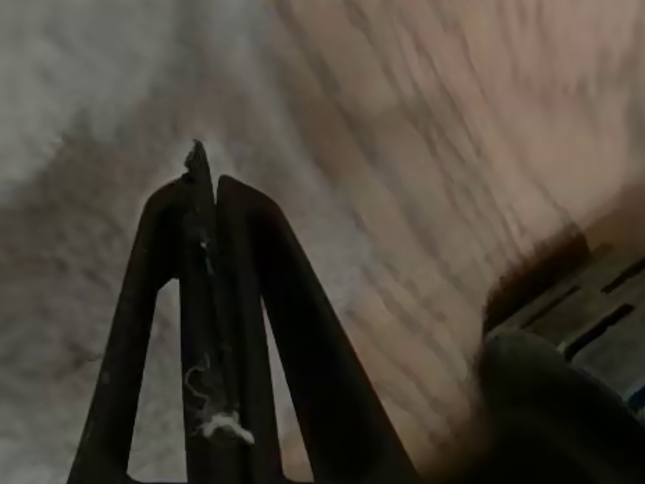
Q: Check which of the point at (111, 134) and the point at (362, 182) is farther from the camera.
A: the point at (362, 182)
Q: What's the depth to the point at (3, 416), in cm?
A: approx. 19.4 cm
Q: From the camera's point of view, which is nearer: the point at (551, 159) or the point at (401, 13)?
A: the point at (401, 13)
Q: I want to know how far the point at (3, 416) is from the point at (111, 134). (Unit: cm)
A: approx. 7.0 cm
